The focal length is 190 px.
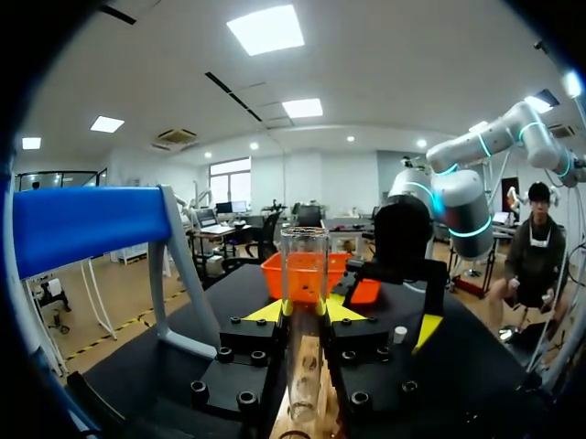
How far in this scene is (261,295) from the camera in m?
0.48

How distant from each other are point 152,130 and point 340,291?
4.18 meters

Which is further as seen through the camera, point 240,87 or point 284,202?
point 284,202

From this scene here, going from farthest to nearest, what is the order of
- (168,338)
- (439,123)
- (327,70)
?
1. (439,123)
2. (327,70)
3. (168,338)

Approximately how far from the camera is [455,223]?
0.905ft

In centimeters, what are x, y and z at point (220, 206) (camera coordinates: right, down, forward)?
(-257.9, -71.4, 567.8)

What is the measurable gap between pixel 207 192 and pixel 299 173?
283.0cm

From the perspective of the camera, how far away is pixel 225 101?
2.29 metres

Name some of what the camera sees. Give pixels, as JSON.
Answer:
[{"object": "tube", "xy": [304, 265]}]

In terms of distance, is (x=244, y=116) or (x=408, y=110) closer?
(x=408, y=110)

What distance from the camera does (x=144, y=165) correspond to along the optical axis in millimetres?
3346

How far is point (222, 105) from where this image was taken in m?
2.39

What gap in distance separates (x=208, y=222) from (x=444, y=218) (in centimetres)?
219.8

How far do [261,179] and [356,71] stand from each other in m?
4.20

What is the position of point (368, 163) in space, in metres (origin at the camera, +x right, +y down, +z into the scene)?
(1.829, -1.835, 4.990)

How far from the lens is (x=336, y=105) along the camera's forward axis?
2.71 metres

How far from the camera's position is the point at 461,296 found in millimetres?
1562

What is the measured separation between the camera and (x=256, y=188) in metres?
5.50
